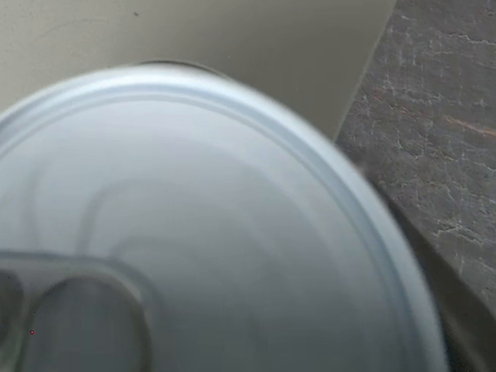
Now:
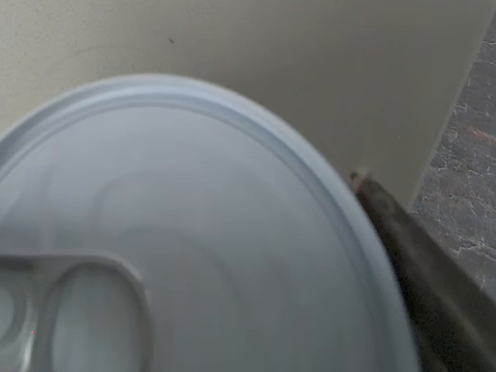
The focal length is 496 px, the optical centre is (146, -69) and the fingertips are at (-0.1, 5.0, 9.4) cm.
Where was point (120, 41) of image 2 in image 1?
[93, 16]
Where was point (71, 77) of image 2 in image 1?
[52, 49]
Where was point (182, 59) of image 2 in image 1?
[146, 29]
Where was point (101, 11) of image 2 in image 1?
out of view
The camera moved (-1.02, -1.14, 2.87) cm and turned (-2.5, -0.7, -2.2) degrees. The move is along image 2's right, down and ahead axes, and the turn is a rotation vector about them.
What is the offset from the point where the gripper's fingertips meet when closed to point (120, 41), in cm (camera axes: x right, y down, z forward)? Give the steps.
Match in image 1: (93, 16)
Lens distortion: small
With the camera's turn undone = (93, 16) rotated by (2.5, 0.7, 2.2) degrees = (97, -8)
Shift in y = -8 - 41 = -49 px
Pixels from centre = -8 - (-69) = 61 px
Depth = (focal length × move down - pixels from centre × move ahead) / shift = (496 × (-1.14) - 61 × 2.87) / (-49) = (-565.44 - 175.07) / (-49) = -740.51 / (-49) = 15.1 cm
Right of the camera ≈ -0.8 cm
Down from the camera ≈ 3.1 cm
Offset = (right, down, depth) - fingertips = (-0.8, 3.1, 15.1) - (-0.1, 5.0, 9.4) = (-0.7, -1.9, 5.7) cm
Would closing now pinch that exact spot? no
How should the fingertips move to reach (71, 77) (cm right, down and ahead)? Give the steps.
Match in image 1: (52, 49)
Lens distortion: small
With the camera's turn undone = (52, 49) rotated by (2.5, 0.7, 2.2) degrees = (55, 23)
Shift in y = 23 - 77 = -54 px
Pixels from centre = 23 - (-69) = 92 px
Depth = (focal length × move down - pixels from centre × move ahead) / shift = (496 × (-1.14) - 92 × 2.87) / (-54) = (-565.44 - 264.04) / (-54) = -829.48 / (-54) = 15.4 cm
Right of the camera ≈ -2.4 cm
Down from the camera ≈ 4.3 cm
Offset = (right, down, depth) - fingertips = (-2.4, 4.3, 15.4) - (-0.1, 5.0, 9.4) = (-2.3, -0.7, 6.0) cm
Would closing now pinch that exact spot? no
